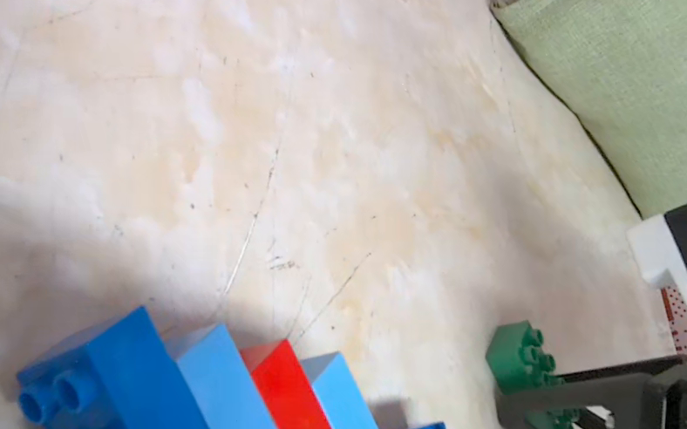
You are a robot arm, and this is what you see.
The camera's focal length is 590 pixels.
Operator: How far is point (83, 297) from point (76, 262) in centimetres? Return JSON.
Robot: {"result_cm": 1.0}
Operator: How far is point (371, 296) from point (305, 418) in centimetres? Return JSON.
Robot: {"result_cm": 10.0}
Operator: How far is point (566, 336) from point (181, 200) in centimetres? Return JSON.
Robot: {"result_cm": 33.2}
Operator: Tell me the distance from the viewpoint to point (566, 336). I need it in centimetres. Return JSON.
Robot: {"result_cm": 43.9}
Operator: Point (181, 200) closer than 16 centimetres to the lens? Return JSON.
Robot: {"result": false}
Operator: Could you estimate how far point (305, 418) is from the camera in centimetres? Return JSON.
Robot: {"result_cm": 17.8}
Operator: What distance is point (76, 262) from the camera at in centimetres? Return JSON.
Robot: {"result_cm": 16.7}
Operator: Let me know the depth of point (83, 297). I need it in centimetres. Return JSON.
Robot: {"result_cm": 16.6}
